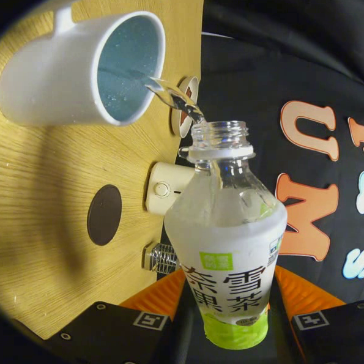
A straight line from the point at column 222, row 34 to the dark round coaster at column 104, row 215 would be 99.8 cm long.
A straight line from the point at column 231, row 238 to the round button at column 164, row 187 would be 34.2 cm long.
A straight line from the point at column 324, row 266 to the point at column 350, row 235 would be 20.6 cm long.
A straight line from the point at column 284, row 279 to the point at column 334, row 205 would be 76.8 cm long.
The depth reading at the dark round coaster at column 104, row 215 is 26.7 cm.
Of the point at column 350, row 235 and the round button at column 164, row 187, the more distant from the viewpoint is the point at column 350, row 235.
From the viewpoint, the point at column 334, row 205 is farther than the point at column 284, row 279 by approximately 53.5 cm.
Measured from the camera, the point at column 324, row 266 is 60.8 cm away.
